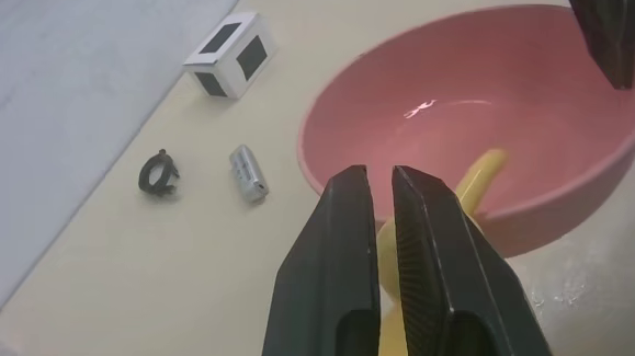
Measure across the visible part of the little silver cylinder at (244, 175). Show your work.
True span ≈ 3.0 cm
Opposite edges: (234, 180), (260, 169)
Span in the image = √((260 - 234)² + (180 - 169)²) = 28 px
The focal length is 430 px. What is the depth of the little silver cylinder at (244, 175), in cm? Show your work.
Depth = focal length · true span / span in the image = 430 · 3.0 / 28 = 46.1 cm
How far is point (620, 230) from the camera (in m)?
0.277
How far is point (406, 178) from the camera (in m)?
0.087
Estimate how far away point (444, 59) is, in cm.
22.2
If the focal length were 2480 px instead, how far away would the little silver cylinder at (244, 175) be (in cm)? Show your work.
Depth = focal length · true span / span in the image = 2480 · 3.0 / 28 = 265.7 cm
